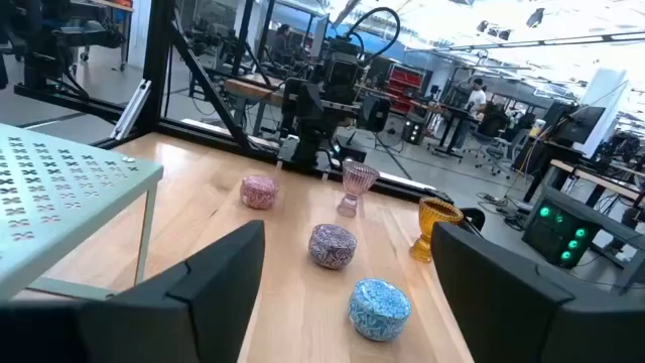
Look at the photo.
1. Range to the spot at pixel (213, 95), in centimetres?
71.5 centimetres.
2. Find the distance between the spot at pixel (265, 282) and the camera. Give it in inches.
Looks like 14.6 inches.
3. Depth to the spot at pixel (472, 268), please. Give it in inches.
The camera is 3.2 inches from the spot at pixel (472, 268).
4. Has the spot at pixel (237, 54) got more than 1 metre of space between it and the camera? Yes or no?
Yes
